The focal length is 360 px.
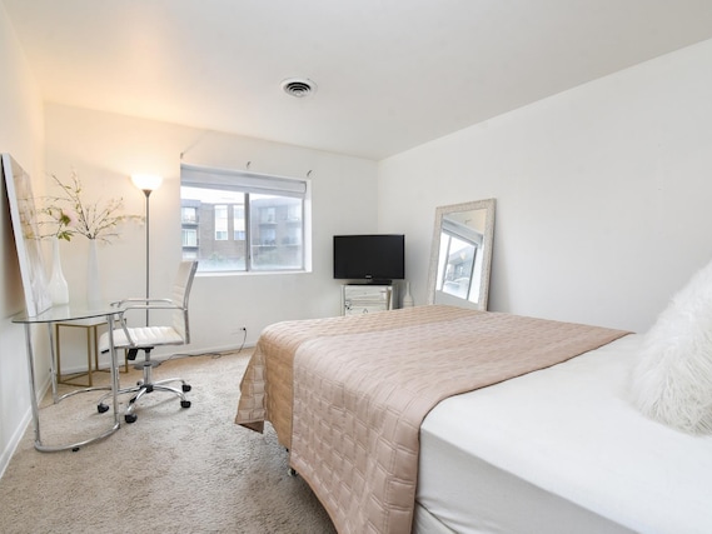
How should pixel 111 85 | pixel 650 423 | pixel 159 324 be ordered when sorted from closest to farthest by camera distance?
1. pixel 650 423
2. pixel 111 85
3. pixel 159 324

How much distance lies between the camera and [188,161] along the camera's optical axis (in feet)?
12.7

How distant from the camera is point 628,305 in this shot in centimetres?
271

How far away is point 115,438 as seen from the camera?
2.16m

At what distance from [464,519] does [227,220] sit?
13.4 feet

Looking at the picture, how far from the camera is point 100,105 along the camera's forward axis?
10.8ft

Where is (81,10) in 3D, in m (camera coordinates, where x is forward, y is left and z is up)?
(2.05, 1.54, 1.44)

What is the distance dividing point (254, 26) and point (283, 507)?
8.48 feet

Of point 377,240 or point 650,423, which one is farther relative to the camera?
point 377,240

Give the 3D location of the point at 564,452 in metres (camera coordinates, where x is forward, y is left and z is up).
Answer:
(0.76, -0.44, -0.39)

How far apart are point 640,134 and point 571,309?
4.66 feet

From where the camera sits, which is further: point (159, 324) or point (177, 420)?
point (159, 324)

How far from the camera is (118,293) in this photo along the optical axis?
3.50 metres

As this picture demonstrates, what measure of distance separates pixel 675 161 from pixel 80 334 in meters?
4.98

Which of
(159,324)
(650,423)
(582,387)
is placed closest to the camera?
(650,423)

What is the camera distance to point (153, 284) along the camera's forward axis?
367 centimetres

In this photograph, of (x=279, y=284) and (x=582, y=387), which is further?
(x=279, y=284)

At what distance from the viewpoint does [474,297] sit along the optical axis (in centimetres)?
374

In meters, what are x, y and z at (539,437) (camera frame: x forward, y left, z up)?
(0.82, -0.42, -0.38)

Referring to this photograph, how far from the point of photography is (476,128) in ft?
12.5

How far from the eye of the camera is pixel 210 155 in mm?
3964

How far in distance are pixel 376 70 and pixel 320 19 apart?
68cm

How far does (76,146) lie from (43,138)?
0.77ft
